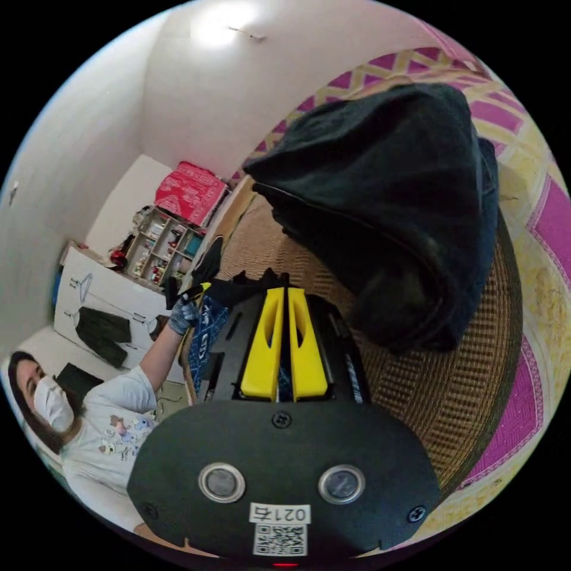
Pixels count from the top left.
Which would the camera see as farther away: the spot at (257, 230) or the spot at (195, 213)? -> spot at (195, 213)
Which would the camera see as farther away: the spot at (145, 277) or the spot at (310, 285)? -> spot at (145, 277)
Which would the camera see as farther away: the spot at (297, 266) or the spot at (247, 272)? -> spot at (247, 272)
